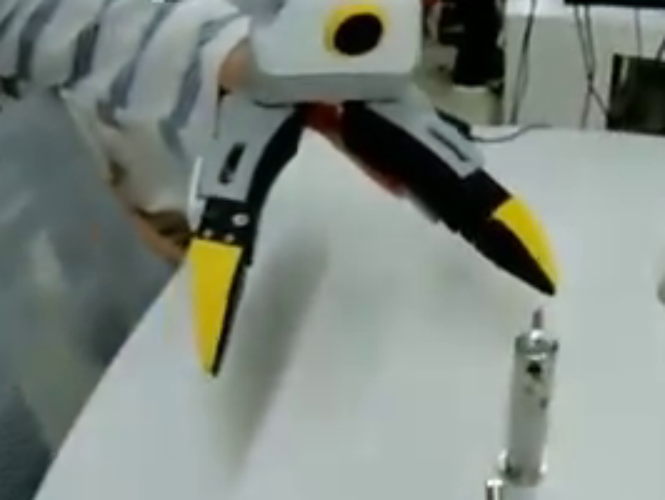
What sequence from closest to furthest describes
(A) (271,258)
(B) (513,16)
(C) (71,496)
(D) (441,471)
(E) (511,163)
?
(D) (441,471) < (C) (71,496) < (A) (271,258) < (E) (511,163) < (B) (513,16)

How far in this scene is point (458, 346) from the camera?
243 mm

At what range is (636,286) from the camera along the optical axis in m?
0.260

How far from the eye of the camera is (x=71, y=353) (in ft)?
0.936

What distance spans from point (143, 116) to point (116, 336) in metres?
0.133

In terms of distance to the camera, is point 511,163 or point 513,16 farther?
point 513,16

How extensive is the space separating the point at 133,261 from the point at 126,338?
5.5cm

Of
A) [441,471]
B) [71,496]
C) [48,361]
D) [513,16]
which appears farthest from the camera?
[513,16]

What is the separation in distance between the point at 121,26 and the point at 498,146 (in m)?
0.340

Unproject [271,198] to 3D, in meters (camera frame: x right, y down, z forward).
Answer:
(-0.051, -0.042, 0.434)

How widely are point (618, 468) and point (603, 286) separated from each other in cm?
12.7

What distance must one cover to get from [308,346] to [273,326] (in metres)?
0.029

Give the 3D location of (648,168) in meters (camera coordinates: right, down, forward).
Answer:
(0.268, -0.082, 0.402)

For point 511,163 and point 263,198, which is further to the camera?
point 511,163

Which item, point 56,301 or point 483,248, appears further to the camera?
point 56,301

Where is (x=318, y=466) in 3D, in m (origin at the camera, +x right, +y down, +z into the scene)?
(-0.008, 0.083, 0.197)

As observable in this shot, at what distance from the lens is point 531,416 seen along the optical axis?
15.6cm

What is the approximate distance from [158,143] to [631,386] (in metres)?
0.297

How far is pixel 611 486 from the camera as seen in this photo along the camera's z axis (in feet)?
0.522

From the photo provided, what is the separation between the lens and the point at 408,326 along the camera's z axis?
0.863 feet

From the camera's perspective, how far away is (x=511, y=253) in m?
0.234

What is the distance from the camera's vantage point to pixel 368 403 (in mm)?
222

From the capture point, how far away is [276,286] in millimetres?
317
